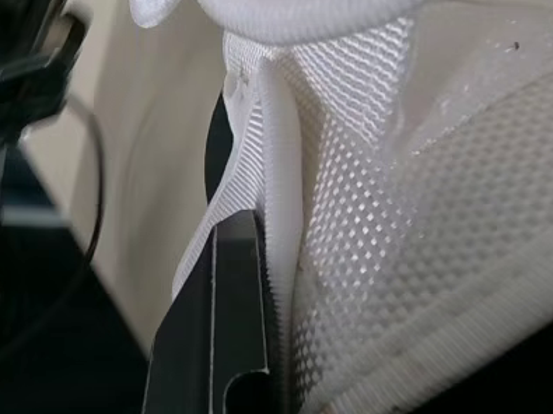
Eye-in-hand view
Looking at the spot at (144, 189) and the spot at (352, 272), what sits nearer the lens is the spot at (352, 272).
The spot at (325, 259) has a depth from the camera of 70 millimetres.
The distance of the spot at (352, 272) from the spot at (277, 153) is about 25 millimetres.
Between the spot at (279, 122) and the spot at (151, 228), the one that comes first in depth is the spot at (279, 122).
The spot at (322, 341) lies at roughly 64 millimetres from the camera.
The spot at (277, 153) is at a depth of 84 millimetres.
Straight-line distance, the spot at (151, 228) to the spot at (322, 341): 267 millimetres.
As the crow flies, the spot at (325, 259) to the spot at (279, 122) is 28 millimetres.
